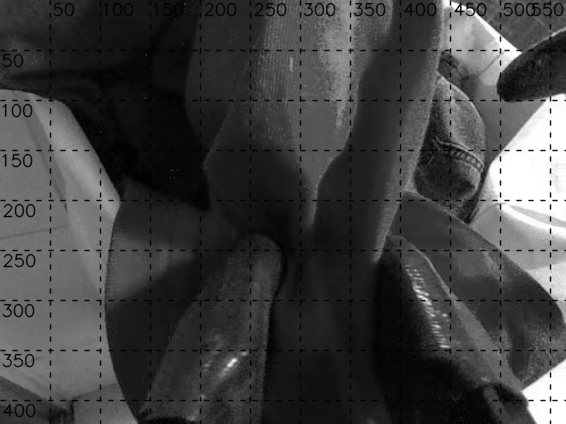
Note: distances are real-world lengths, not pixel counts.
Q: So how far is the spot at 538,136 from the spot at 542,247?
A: about 9.8cm
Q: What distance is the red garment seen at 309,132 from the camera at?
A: about 7.8cm
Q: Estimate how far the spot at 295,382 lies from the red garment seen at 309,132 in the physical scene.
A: about 5.5cm
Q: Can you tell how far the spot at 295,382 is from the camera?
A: about 7.8cm
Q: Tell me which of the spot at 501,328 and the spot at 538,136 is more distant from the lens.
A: the spot at 538,136
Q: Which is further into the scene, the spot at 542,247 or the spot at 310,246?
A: the spot at 542,247
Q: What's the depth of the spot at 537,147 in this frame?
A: about 24.2cm
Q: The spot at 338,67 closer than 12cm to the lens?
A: yes
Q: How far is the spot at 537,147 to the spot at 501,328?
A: about 20.0cm
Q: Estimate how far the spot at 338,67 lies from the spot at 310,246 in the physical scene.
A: about 4.2cm
